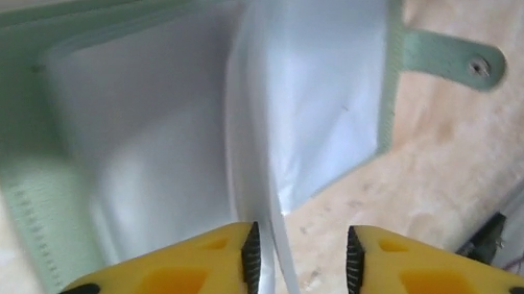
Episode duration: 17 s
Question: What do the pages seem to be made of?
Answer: They seem to be made of paper.

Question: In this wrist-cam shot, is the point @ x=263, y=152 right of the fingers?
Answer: No

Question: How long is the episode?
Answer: The episode is 17 seconds long.

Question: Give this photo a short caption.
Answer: Gripper over an open notebook

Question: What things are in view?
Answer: An open green notebook with white pages and a snap strap, yellow and black gripper fingers, a dark object at the right edge, and a beige speckled surface.

